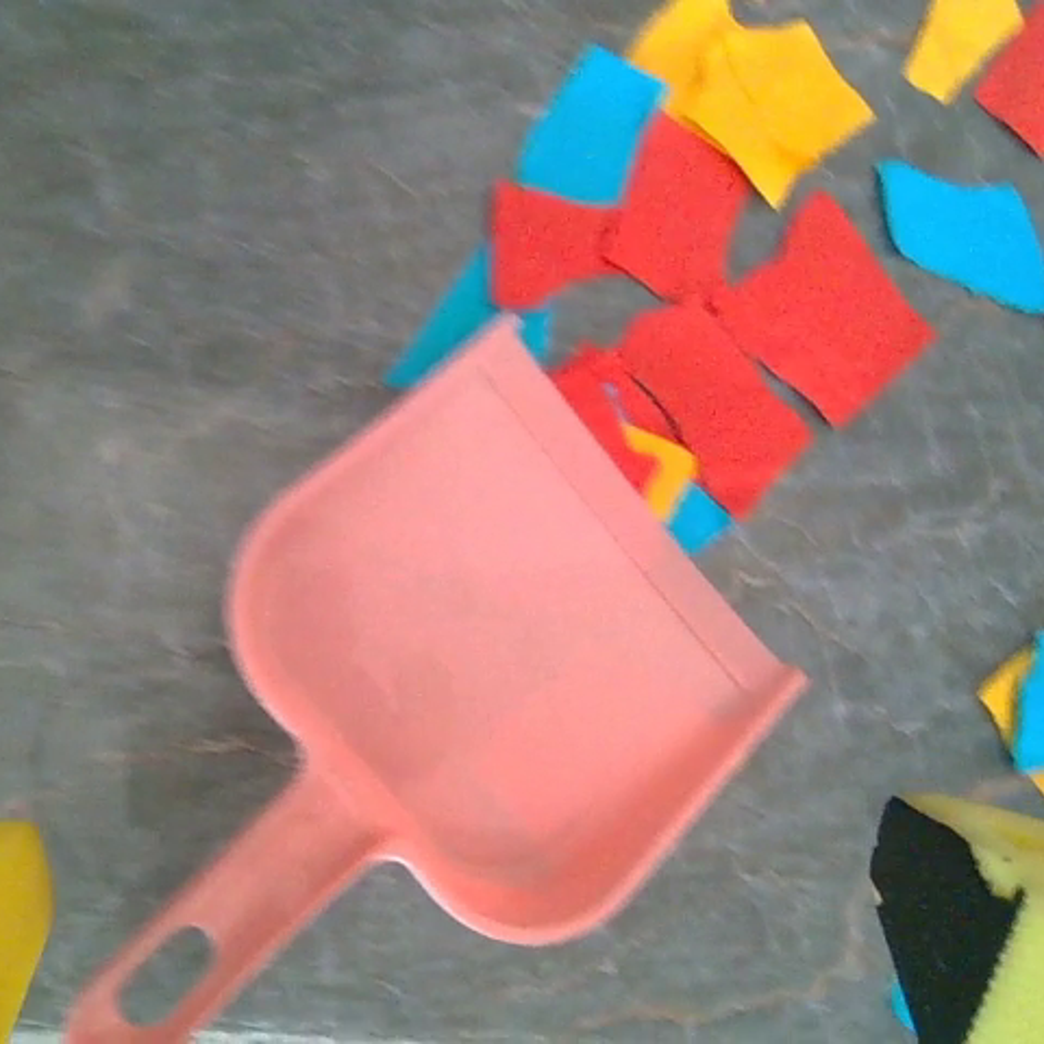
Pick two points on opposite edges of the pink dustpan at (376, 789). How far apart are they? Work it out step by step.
Physical size ≈ 10.6 cm
Opposite edges: (226, 607), (499, 938)
Size in the image = sqrt((499 - 226)^2 + (938 - 607)^2) = 429 px
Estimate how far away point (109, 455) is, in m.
0.237
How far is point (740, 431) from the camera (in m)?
0.278
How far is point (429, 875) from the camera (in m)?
0.209
